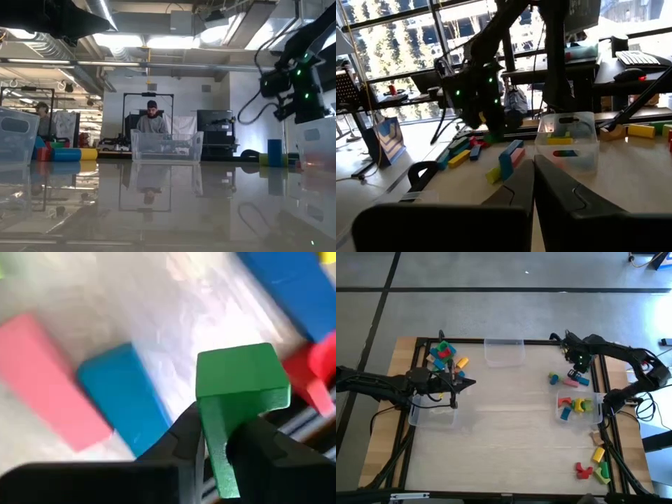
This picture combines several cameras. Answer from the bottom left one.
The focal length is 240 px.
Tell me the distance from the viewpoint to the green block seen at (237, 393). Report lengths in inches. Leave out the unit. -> 2.9
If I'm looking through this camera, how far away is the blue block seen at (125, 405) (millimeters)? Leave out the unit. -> 129
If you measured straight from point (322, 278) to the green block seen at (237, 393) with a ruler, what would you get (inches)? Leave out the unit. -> 3.3
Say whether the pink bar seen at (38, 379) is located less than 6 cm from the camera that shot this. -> nope
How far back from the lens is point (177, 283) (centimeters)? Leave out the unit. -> 11.6
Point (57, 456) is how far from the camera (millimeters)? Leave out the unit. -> 157
